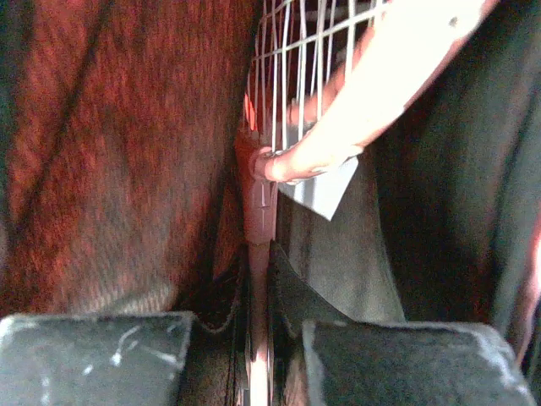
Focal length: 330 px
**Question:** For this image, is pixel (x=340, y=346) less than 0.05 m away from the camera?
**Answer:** Yep.

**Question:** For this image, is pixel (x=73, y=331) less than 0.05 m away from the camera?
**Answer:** Yep.

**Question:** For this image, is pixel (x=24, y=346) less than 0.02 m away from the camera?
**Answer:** Nope.

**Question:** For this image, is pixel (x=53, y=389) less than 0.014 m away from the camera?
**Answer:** Nope.

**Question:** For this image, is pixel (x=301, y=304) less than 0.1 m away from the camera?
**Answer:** Yep.

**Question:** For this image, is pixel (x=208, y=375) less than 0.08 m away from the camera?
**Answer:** Yep.

